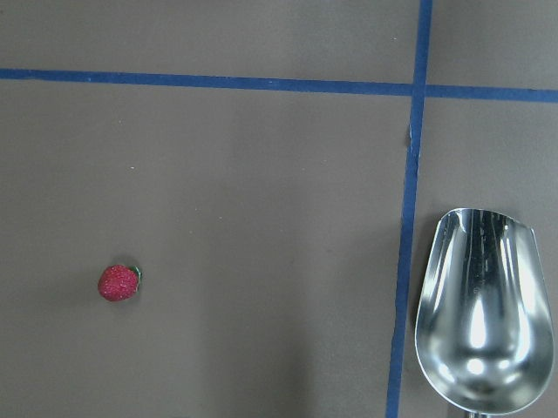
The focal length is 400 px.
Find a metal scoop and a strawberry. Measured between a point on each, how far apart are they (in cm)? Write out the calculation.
Metal scoop: pixel (485, 340), depth ~ 30.6 cm
Strawberry: pixel (119, 282), depth ~ 33.8 cm
Gap across the image ~ 29.4 cm
Depth gap = 33.8 - 30.6 = 3.2 cm
Distance = sqrt(gap across the image**2 + depth gap**2) = sqrt(29.4**2 + 3.2**2) = 29.6 cm
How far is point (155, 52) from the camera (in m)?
0.36
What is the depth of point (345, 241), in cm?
34.1
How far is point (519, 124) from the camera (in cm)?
32.5
